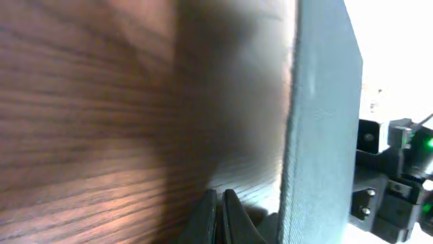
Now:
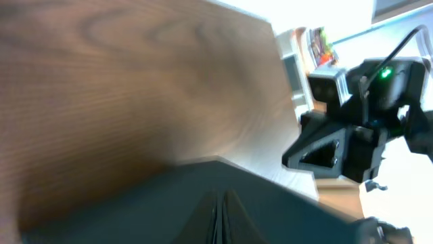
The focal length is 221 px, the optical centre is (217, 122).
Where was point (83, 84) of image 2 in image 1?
[229, 92]
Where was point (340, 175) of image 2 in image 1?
moved
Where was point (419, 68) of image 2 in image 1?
out of view
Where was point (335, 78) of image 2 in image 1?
moved
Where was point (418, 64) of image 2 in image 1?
out of view
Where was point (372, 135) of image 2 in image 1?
moved
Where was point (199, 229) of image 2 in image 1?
on the gripper
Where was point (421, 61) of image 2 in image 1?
out of view
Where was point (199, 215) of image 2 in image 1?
on the gripper
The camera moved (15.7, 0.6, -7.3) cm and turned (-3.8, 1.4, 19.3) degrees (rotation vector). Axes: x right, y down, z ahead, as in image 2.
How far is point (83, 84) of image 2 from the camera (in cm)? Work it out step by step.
Match in image 1: (229, 92)
Lens distortion: small
With the camera's turn undone = (229, 92) rotated by (3.8, -1.4, -19.3) degrees = (211, 76)
Shift in x = 211 - 83 = 128 px
Pixels from centre = 211 - 217 = -6 px
Depth = (focal length × move right - pixels from centre × move ahead) / shift = (221 × 15.7 - (-6) × (-7.3)) / 128 = (3469.7 - 43.8) / 128 = 3425.9 / 128 = 26.8 cm
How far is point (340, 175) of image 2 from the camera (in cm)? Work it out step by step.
Match in image 1: it moved, so can't triangulate
Depth by eye ≈ 26.6 cm
